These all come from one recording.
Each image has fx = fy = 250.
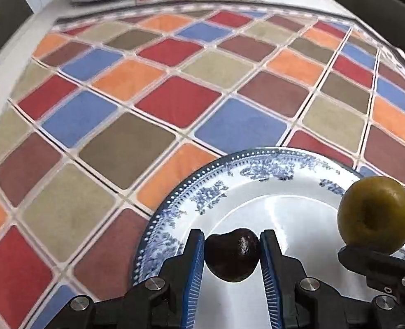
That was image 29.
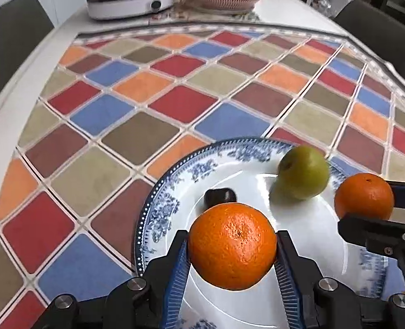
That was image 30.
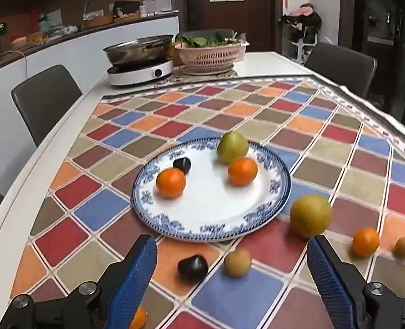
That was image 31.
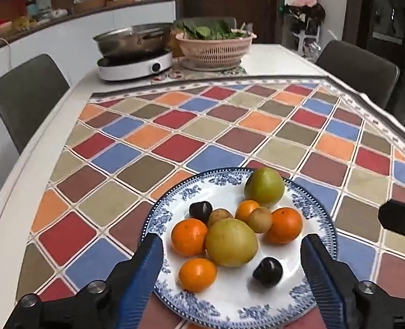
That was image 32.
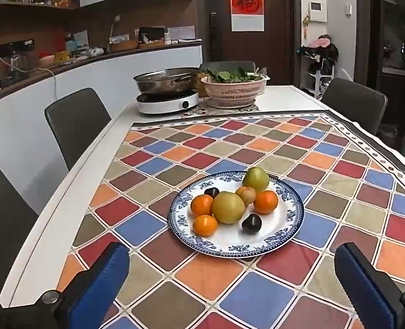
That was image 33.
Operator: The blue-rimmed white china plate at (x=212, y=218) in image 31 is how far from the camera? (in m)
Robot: 0.298 m.
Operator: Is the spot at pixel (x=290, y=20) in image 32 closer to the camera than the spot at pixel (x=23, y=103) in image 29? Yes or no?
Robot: No.
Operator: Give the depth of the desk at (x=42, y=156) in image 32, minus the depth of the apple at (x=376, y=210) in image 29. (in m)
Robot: 0.325 m.
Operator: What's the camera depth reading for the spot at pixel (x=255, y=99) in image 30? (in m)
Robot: 0.329 m.
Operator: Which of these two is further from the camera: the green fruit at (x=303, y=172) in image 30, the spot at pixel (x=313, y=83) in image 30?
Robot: The spot at pixel (x=313, y=83) in image 30.
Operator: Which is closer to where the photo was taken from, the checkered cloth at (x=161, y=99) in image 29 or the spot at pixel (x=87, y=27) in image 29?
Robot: The checkered cloth at (x=161, y=99) in image 29.
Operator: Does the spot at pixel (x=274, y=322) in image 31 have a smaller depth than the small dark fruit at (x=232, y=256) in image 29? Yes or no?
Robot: No.
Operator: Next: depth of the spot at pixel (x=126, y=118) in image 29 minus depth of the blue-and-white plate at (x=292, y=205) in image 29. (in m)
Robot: 0.055 m.
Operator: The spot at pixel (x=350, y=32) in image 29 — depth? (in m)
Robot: 0.435 m.
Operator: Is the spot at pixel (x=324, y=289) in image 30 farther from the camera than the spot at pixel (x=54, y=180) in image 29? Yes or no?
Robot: No.
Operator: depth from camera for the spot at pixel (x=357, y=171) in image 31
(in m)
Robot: 0.347 m.
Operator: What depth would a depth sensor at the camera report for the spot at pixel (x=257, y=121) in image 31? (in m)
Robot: 0.514 m.
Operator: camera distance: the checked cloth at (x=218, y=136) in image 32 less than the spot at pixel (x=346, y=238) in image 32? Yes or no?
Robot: No.
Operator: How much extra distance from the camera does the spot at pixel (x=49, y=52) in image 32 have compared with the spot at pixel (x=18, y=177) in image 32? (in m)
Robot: 0.949 m.
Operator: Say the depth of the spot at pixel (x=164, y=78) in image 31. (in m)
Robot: 0.893 m.
